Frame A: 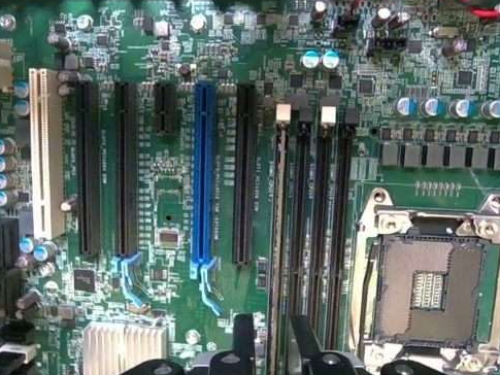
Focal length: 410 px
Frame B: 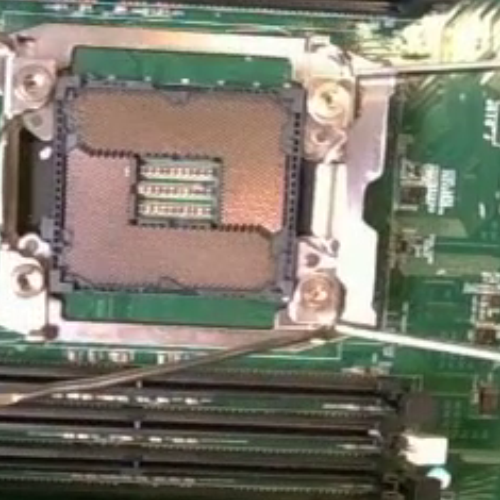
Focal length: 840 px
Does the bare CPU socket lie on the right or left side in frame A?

right

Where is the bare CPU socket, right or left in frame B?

left

